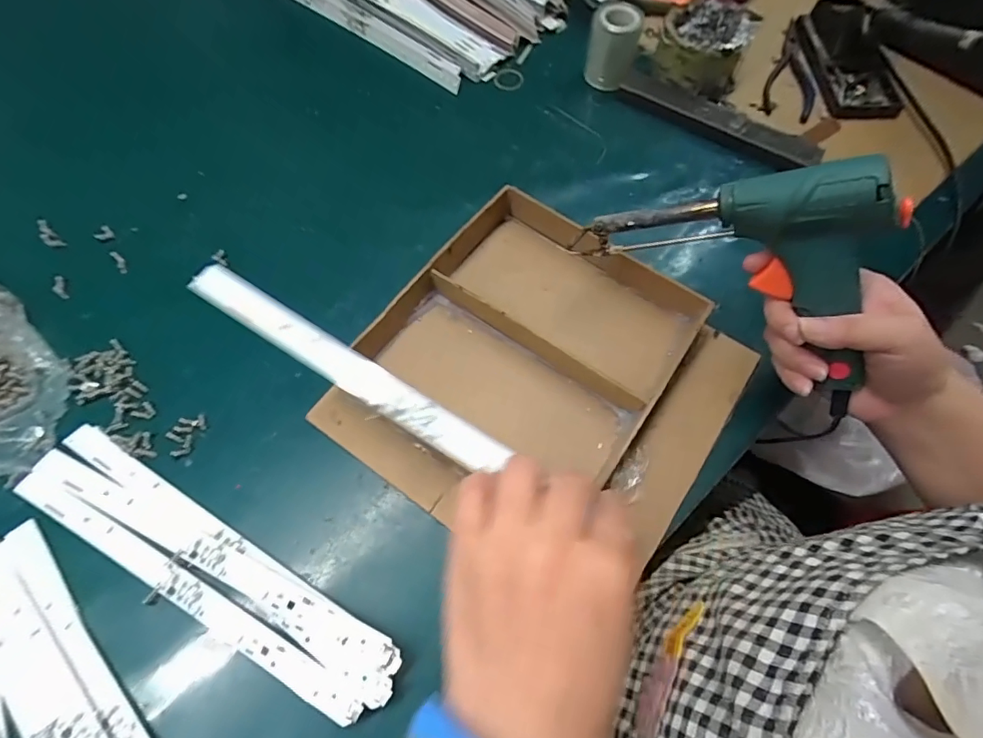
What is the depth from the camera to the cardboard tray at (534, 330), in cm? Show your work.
Edge pixels: (580, 227), (408, 497)
Real size across the line of sight ~ 24.5 cm
Size in the image = sqrt((580 - 408)**2 + (497 - 227)**2) = 320 px
Focal length ~ 500 px
Distance from the camera = focal length * real size / size in the image = 500 * 24.5 / 320 = 38.3 cm
